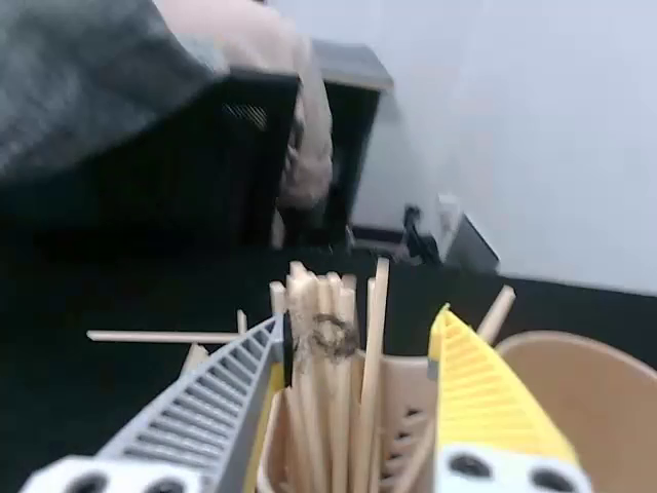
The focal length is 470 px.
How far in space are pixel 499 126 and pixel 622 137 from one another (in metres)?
0.370

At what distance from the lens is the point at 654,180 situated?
2.535 feet

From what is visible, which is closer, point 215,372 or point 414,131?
point 215,372

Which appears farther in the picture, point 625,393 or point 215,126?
point 215,126

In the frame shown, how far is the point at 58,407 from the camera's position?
31.9cm

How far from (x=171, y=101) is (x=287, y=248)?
24.0cm

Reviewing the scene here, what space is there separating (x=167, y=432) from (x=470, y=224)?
126.6cm

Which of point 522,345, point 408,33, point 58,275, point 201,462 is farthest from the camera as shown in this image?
point 408,33

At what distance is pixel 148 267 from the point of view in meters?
0.457

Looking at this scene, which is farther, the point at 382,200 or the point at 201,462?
the point at 382,200

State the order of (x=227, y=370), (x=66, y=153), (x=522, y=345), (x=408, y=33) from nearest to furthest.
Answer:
(x=227, y=370) < (x=522, y=345) < (x=66, y=153) < (x=408, y=33)

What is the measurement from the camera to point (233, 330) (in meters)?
0.408

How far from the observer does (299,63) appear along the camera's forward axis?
49.9 centimetres

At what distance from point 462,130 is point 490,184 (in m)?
0.210

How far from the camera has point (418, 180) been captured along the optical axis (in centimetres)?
151.3

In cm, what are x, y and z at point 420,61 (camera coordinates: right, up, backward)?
(29.4, 51.2, -133.7)

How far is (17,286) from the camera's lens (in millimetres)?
405

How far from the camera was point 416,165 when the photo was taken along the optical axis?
58.59 inches

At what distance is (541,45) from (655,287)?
587 millimetres

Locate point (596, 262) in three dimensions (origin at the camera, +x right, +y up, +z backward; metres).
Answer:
(0.522, -0.041, -0.876)

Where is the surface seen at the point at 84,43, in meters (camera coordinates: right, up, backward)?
(-0.134, 0.113, -0.270)

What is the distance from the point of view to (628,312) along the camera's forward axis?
55.2cm

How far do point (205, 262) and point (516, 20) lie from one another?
3.410 ft
